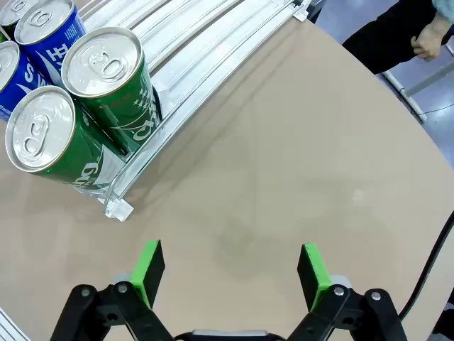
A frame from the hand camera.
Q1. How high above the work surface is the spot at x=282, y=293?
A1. about 0.0 centimetres

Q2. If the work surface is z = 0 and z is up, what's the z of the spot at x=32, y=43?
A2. about 13.9 centimetres

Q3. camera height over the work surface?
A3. about 26.4 centimetres

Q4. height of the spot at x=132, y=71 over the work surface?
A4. about 13.7 centimetres

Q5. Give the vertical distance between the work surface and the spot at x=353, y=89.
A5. about 0.0 centimetres

